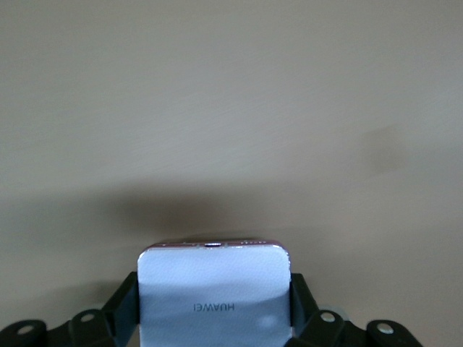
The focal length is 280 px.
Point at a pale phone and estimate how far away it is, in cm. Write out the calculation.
Pixel: (218, 293)
Edges: (139, 293), (289, 293)
Apparent size = 289 - 139 = 150 px
Real size: about 7.0 cm
Depth = focal length * real size / apparent size = 280 * 7.0 / 150 = 13.1 cm
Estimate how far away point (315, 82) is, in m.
0.17
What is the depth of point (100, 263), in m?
0.15
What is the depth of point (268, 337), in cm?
12.8
